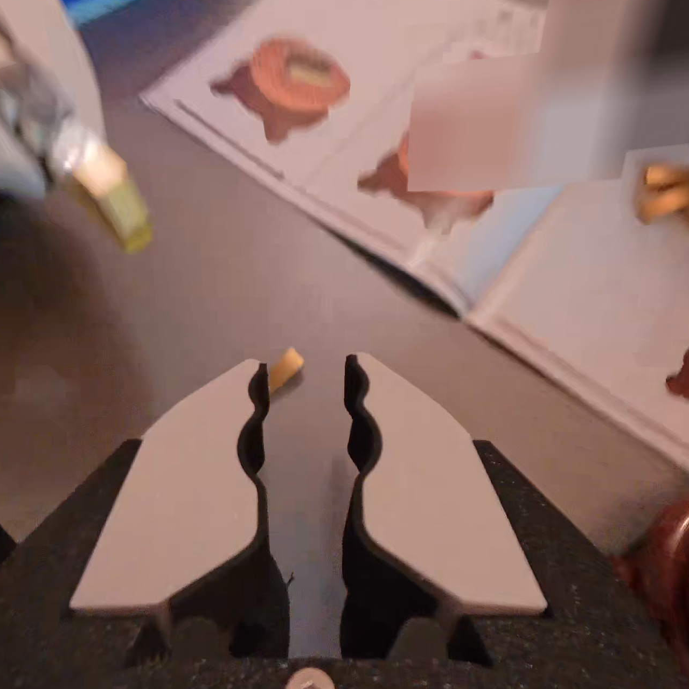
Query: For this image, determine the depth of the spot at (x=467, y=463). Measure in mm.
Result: The z-distance from the camera to the spot at (x=467, y=463) is 87 mm.
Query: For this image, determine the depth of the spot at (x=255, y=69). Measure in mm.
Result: The z-distance from the camera to the spot at (x=255, y=69) is 244 mm.
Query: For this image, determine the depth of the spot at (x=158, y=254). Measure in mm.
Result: The z-distance from the camera to the spot at (x=158, y=254) is 198 mm.
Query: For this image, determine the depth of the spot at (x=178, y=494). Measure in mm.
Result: The z-distance from the camera to the spot at (x=178, y=494) is 75 mm.
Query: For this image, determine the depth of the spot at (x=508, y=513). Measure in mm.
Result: The z-distance from the camera to the spot at (x=508, y=513) is 76 mm.
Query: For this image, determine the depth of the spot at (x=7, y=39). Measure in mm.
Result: The z-distance from the camera to the spot at (x=7, y=39) is 104 mm.
